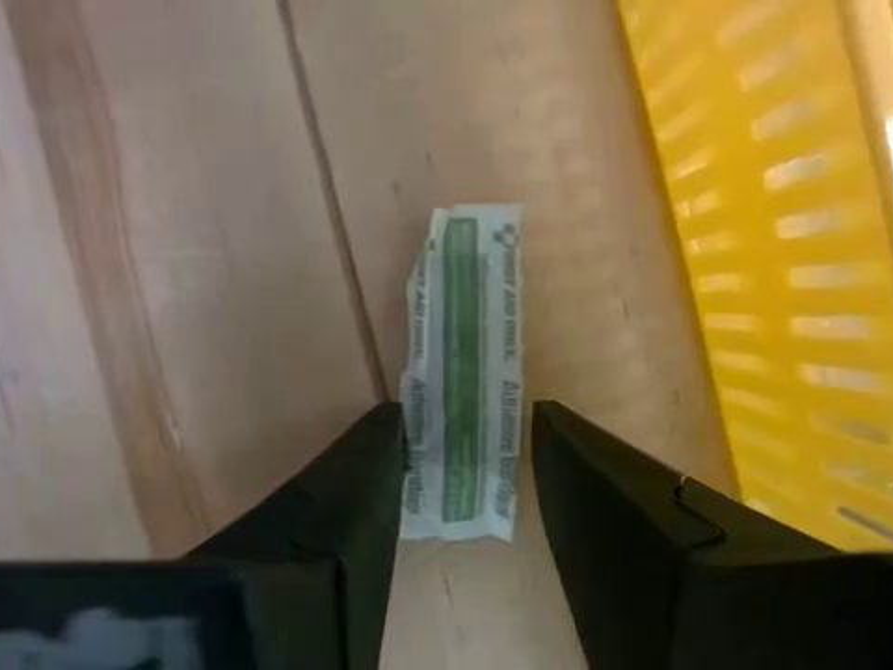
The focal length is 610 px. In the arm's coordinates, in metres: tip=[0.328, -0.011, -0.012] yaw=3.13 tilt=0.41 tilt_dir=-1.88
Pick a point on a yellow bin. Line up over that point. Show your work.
Yellow bin: at (830, 103)
Where the gripper would land: (479, 434)
Gap right in the image: about 0.030 m
Gap up in the image: about 0.042 m
Image right, in the arm's axes = (cos(yaw), sin(yaw)) = (cos(3.13), sin(3.13)) = (-1.000, 0.012)
Image up, in the arm's axes = (-sin(yaw), cos(yaw)) = (-0.012, -1.000)
Move = gap right * image right + gap up * image up = 0.030 * (-1.000, 0.012) + 0.042 * (-0.012, -1.000) = (-0.031, -0.042) m
Target = tip + move = (0.328, -0.011) + (-0.031, -0.042) = (0.297, -0.053) m
Length of the move = sqrt((-0.031)^2 + (-0.042)^2) = 0.052 m
Lined up to begin with (within 0.02 m)? 0.052 >= 0.02, so no
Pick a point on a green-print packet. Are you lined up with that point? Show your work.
Green-print packet: at (464, 375)
Where the gripper would land: (479, 434)
Gap right in the image: about -0.004 m
Gap up in the image: about 0.011 m
Image right, in the arm's axes = (cos(yaw), sin(yaw)) = (cos(3.13), sin(3.13)) = (-1.000, 0.012)
Image up, in the arm's axes = (-sin(yaw), cos(yaw)) = (-0.012, -1.000)
Move = gap right * image right + gap up * image up = -0.004 * (-1.000, 0.012) + 0.011 * (-0.012, -1.000) = (0.004, -0.011) m
Target = tip + move = (0.328, -0.011) + (0.004, -0.011) = (0.332, -0.022) m
Length of the move = sqrt(0.004^2 + (-0.011)^2) = 0.012 m
Lined up (within 0.02 m)? 0.012 < 0.02, so yes
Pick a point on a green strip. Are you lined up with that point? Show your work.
Green strip: at (458, 252)
Where the gripper would land: (479, 434)
Gap right in the image: about -0.005 m
Gap up in the image: about 0.031 m
Image right, in the arm's axes = (cos(yaw), sin(yaw)) = (cos(3.13), sin(3.13)) = (-1.000, 0.012)
Image up, in the arm's axes = (-sin(yaw), cos(yaw)) = (-0.012, -1.000)
Move = gap right * image right + gap up * image up = -0.005 * (-1.000, 0.012) + 0.031 * (-0.012, -1.000) = (0.005, -0.031) m
Target = tip + move = (0.328, -0.011) + (0.005, -0.031) = (0.333, -0.042) m
Length of the move = sqrt(0.005^2 + (-0.031)^2) = 0.031 m
Lined up (within 0.02 m)? 0.031 >= 0.02, so no
